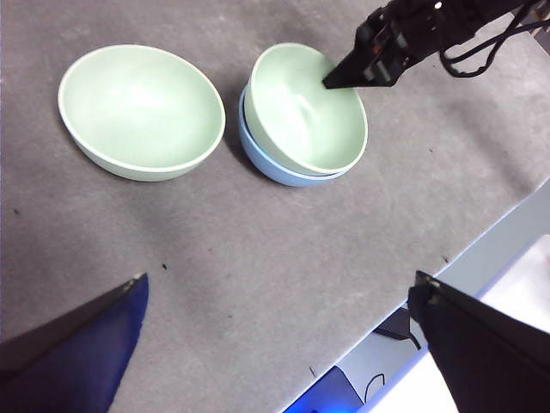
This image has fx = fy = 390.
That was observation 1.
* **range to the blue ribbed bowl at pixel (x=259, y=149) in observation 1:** 14.4in.
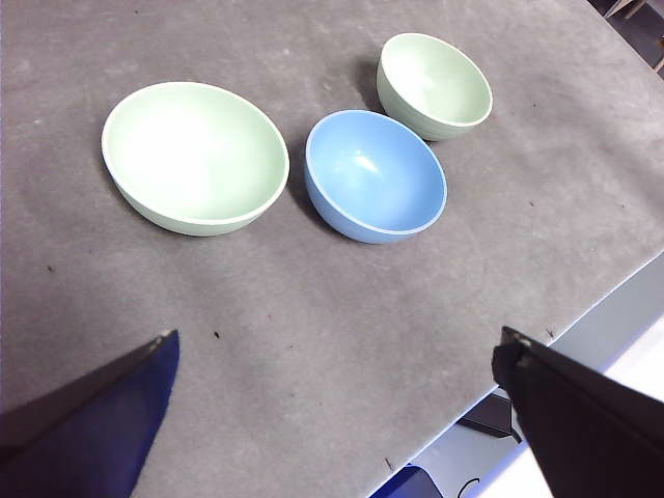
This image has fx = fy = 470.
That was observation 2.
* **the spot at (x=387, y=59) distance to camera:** 20.8in.
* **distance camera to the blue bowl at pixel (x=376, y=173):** 18.6in.
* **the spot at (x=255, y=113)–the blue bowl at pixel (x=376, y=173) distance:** 5.3in.
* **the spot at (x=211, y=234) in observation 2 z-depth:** 14.2in.
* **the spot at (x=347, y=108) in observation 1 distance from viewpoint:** 16.9in.
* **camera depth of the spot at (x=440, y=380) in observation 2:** 15.8in.
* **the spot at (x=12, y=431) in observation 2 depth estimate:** 2.7in.
